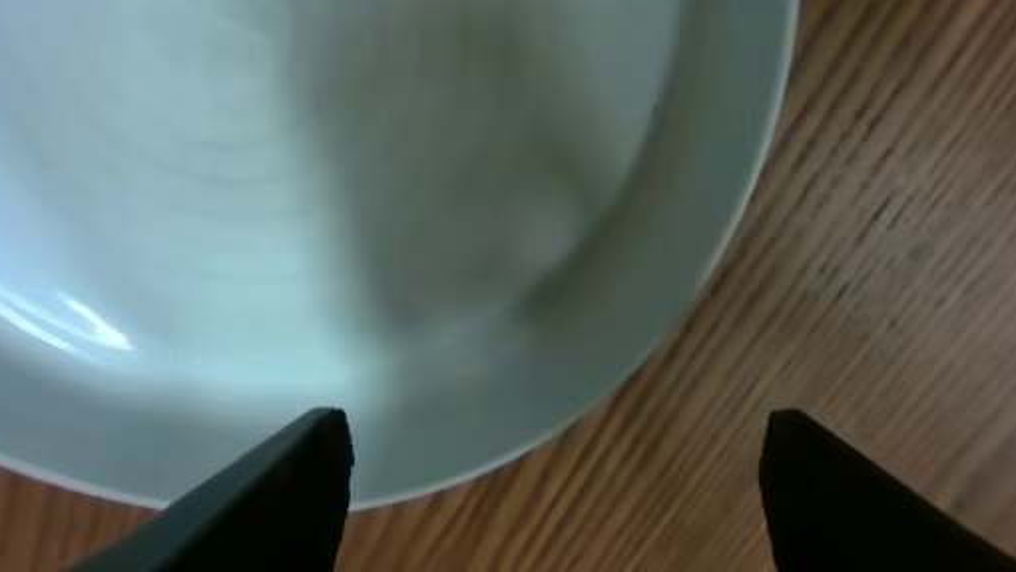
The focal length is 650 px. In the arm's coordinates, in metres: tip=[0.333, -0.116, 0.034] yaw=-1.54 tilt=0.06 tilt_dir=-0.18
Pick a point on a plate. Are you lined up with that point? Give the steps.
Plate: at (345, 100)
Going straight down, the gripper lands at: (544, 313)
Error right in the image ≈ -0.036 m
Error up in the image ≈ 0.042 m
Image right, in the arm's axes = (cos(yaw), sin(yaw)) = (cos(-1.54), sin(-1.54)) = (0.031, -1.000)
Image up, in the arm's axes = (-sin(yaw), cos(yaw)) = (1.000, 0.031)
Move = error right × image right + error up × image up = -0.036 × (0.031, -1.000) + 0.042 × (1.000, 0.031) = (0.041, 0.037) m
Goal = tip + move = (0.333, -0.116) + (0.041, 0.037) = (0.374, -0.079) m
Distance to move = √(0.041² + 0.037²) = 0.055 m
Lined up (within 0.02 m)? 0.055 ≥ 0.02, so no
